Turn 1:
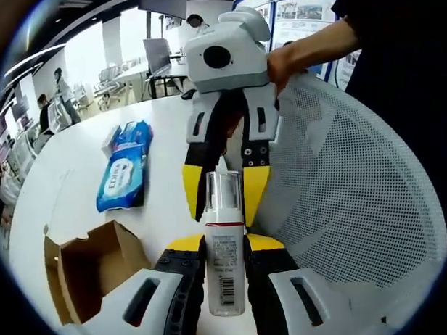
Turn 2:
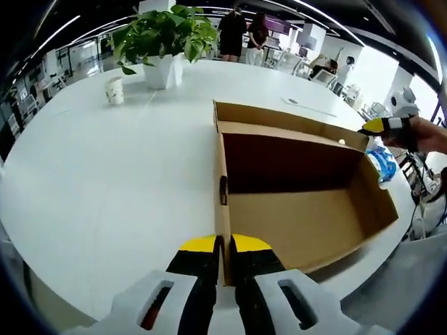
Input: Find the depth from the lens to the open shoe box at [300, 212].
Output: The depth is 0.198 m.
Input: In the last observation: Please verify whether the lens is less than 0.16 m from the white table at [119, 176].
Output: no
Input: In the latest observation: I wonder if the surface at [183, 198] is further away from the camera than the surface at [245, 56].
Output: no
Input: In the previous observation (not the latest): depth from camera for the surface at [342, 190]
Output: It's roughly 0.146 m from the lens.
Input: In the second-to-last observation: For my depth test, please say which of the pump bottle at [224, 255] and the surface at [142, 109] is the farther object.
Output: The surface at [142, 109], it's more distant.
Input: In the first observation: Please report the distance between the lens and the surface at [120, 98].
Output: It's about 2.773 m away.
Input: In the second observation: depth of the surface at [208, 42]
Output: Somewhere near 0.394 m.
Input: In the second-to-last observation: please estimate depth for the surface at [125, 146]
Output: Somewhere near 0.349 m.
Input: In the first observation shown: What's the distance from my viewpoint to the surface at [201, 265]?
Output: Roughly 0.075 m.
